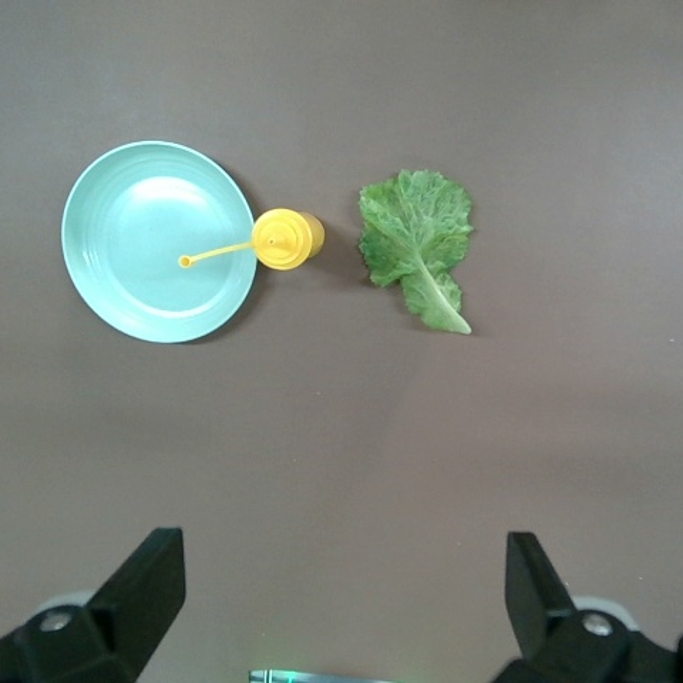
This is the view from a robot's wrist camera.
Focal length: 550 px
I need to move sideways to line up with the lettuce leaf, and the move is 0.044m to the right.
The approach-axis offset between the TCP and the lettuce leaf is 0.401m.
